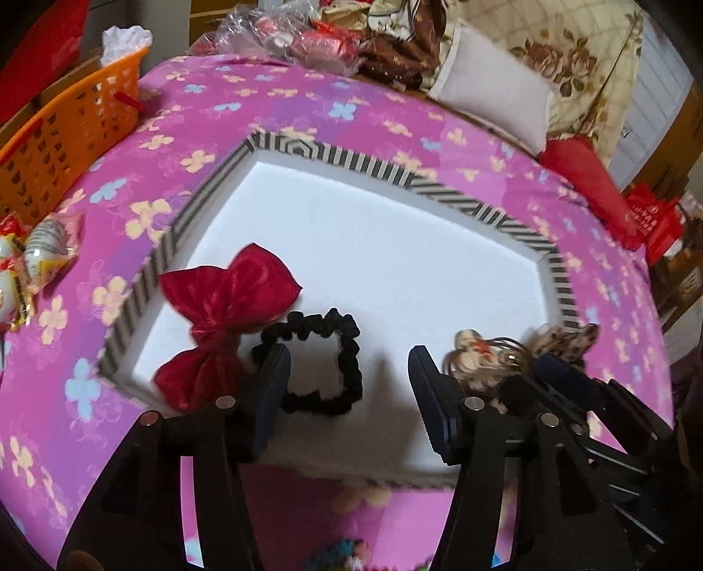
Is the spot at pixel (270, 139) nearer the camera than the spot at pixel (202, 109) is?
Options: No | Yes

Yes

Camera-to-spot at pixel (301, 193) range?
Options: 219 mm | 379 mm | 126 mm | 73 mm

219 mm

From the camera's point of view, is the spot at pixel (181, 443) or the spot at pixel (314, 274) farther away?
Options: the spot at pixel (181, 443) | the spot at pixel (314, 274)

the spot at pixel (314, 274)

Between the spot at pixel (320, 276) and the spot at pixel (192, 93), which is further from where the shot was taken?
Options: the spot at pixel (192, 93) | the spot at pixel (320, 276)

the spot at pixel (192, 93)

